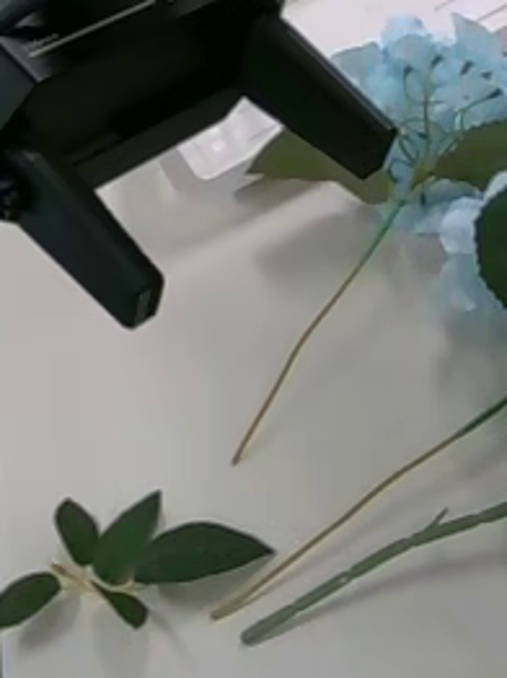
What's the depth of the surface at column 151, row 192 in this frame? -> 0.825 m
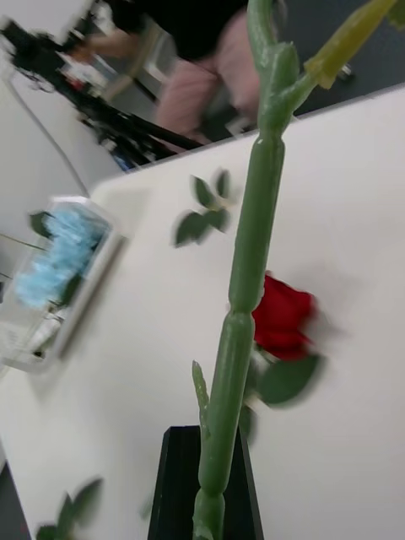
What's the depth of the surface at column 242, row 62 in this frame? -> 1.123 m
